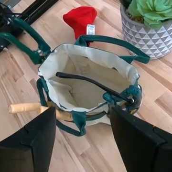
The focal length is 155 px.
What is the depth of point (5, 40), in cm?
60.7
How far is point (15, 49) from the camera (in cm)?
59.7
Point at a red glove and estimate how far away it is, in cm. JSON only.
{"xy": [80, 19], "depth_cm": 44.6}
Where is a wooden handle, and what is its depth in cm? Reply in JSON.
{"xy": [28, 107], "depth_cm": 28.0}
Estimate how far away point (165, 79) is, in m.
0.364
